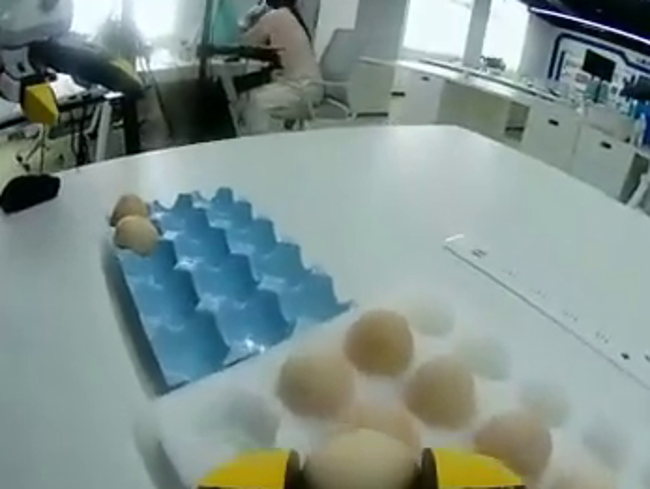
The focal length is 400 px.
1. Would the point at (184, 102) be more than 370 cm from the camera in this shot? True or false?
false
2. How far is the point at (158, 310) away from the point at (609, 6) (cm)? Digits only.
748
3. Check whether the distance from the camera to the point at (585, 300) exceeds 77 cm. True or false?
false
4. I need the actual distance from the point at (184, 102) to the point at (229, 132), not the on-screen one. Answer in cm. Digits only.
35
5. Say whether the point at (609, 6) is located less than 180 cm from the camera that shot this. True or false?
false
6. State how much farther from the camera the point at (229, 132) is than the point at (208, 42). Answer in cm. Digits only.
64
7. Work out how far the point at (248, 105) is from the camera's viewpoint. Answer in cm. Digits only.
212
